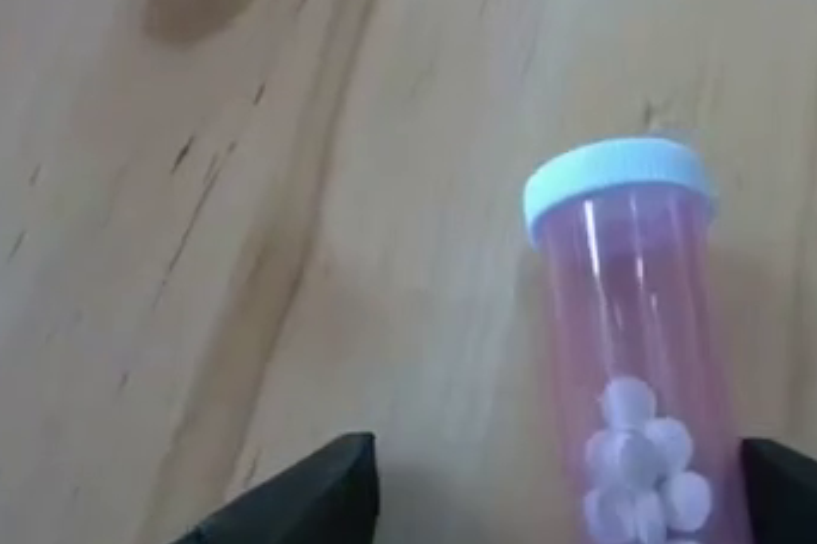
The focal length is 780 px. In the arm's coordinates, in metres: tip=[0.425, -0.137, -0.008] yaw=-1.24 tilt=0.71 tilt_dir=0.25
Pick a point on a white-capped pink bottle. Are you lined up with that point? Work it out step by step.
White-capped pink bottle: at (619, 194)
Spot straight below the gripper: (570, 475)
Offset right in the image ≈ 0.004 m
Offset up in the image ≈ 0.033 m
Image right, in the arm's axes = (cos(yaw), sin(yaw)) = (cos(-1.24), sin(-1.24)) = (0.325, -0.946)
Image up, in the arm's axes = (-sin(yaw), cos(yaw)) = (0.946, 0.325)
Move = offset right * image right + offset up * image up = 0.004 * (0.325, -0.946) + 0.033 * (0.946, 0.325) = (0.033, 0.007) m
Target = tip + move = (0.425, -0.137) + (0.033, 0.007) = (0.458, -0.130) m
Length of the move = sqrt(0.033^2 + 0.007^2) = 0.034 m
Lined up (within 0.02 m)? 0.034 >= 0.02, so no
